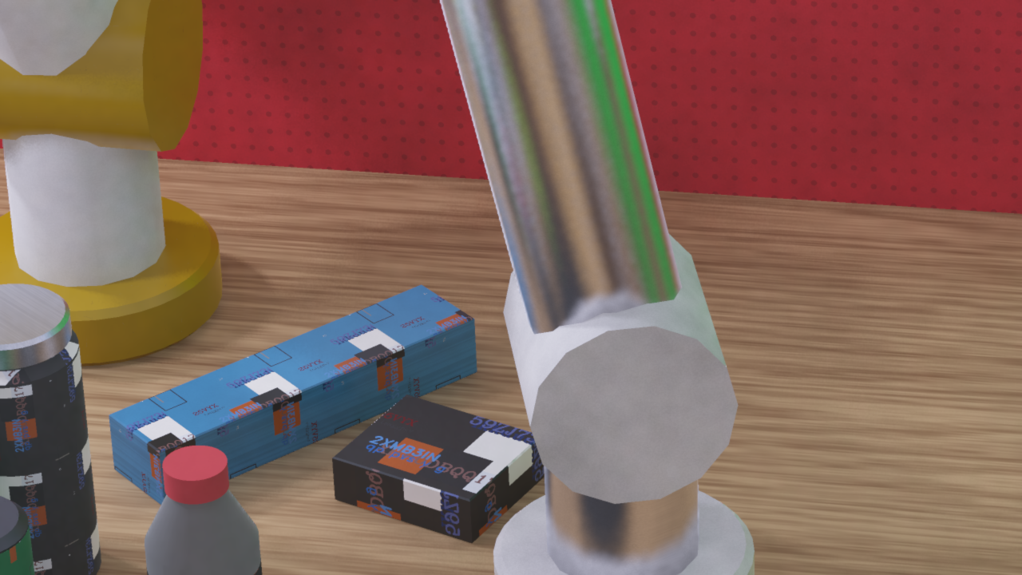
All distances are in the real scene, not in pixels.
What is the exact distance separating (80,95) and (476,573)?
340 mm

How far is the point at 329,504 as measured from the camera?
2.144m

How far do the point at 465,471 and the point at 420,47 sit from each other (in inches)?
14.35

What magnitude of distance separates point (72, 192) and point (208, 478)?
14.52 inches

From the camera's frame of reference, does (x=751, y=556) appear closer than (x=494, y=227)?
Yes

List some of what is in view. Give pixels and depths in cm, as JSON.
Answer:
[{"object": "bottle", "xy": [200, 520], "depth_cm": 192.6}]

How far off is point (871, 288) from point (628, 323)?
1.365ft

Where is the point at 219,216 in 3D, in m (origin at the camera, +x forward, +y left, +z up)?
(2.407, 0.168, 0.041)

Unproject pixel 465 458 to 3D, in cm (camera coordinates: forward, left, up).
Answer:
(212.8, 2.3, -8.7)

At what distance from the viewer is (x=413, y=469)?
6.955ft

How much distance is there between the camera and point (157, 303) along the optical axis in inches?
89.06

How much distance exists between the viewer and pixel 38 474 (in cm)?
203.1

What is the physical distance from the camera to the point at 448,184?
95.66 inches

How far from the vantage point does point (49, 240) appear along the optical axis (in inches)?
89.16

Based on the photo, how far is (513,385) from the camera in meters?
2.237

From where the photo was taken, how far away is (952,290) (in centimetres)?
230.6

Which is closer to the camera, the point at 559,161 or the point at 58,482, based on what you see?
the point at 559,161
